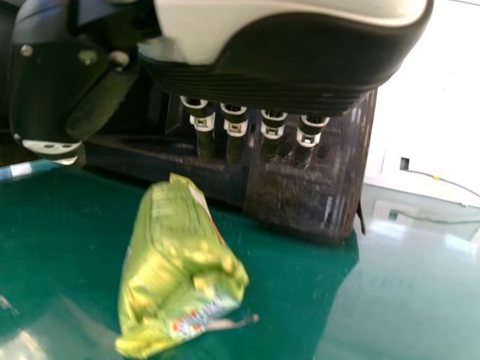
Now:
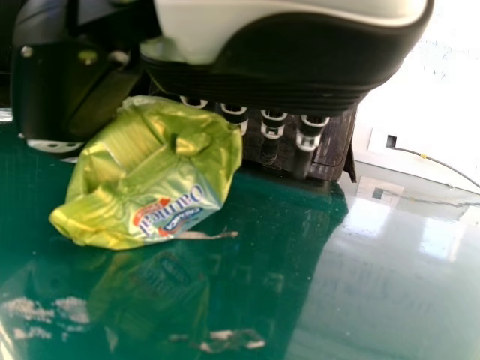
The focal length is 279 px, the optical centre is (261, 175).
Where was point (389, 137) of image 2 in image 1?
[402, 159]
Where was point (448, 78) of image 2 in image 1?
[456, 96]
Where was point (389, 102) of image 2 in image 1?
[400, 124]
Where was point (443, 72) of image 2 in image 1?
[452, 91]
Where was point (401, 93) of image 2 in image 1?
[411, 114]
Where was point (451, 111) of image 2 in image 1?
[461, 130]
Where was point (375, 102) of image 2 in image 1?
[386, 125]
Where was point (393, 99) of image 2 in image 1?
[403, 121]
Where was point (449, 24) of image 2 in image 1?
[455, 41]
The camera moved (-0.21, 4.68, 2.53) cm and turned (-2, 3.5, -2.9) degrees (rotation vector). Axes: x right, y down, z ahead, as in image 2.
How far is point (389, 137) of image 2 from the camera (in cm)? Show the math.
Same point in image 1: (402, 159)
Lens distortion: too large to triangulate
Depth by eye ≈ 62.7 cm
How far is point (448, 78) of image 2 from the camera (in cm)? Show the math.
Same point in image 1: (456, 96)
Lens distortion: too large to triangulate
Depth by eye ≈ 56.8 cm
